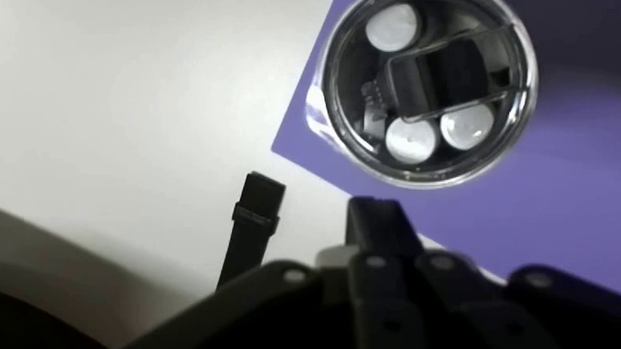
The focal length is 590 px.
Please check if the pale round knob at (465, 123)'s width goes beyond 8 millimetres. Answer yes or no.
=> yes
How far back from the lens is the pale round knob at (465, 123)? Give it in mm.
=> approx. 216 millimetres
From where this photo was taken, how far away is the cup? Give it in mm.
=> approx. 247 millimetres
